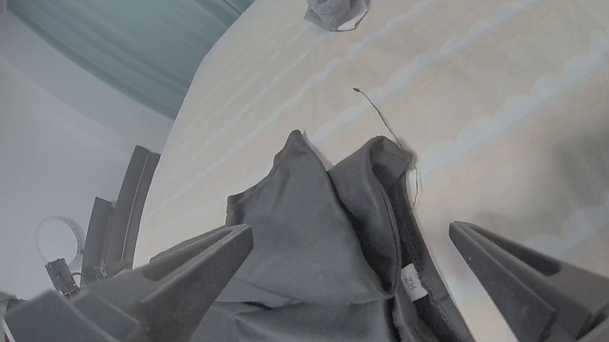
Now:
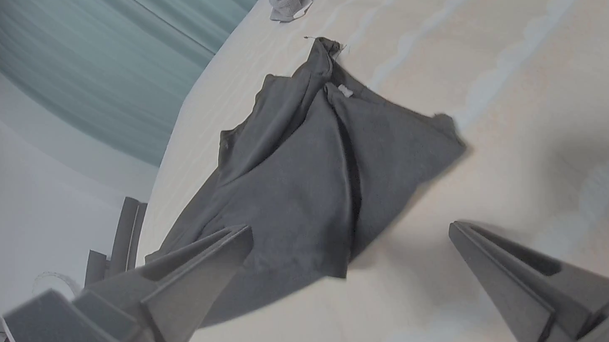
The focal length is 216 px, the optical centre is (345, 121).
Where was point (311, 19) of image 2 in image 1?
[365, 48]
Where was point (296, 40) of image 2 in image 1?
[339, 80]
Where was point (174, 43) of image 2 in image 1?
out of view
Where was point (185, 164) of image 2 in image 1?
[191, 166]
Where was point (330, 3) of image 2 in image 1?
[401, 36]
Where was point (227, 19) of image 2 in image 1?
out of view
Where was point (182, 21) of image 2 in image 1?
out of view
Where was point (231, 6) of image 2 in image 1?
out of view
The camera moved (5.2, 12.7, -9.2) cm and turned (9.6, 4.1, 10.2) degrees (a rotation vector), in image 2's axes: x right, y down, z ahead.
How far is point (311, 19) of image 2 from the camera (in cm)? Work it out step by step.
Match in image 1: (365, 48)
Lens distortion: too large to triangulate
Depth by eye ≈ 33.5 cm
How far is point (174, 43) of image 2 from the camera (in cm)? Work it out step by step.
Match in image 1: out of view, so can't triangulate
Depth by eye ≈ 130.4 cm
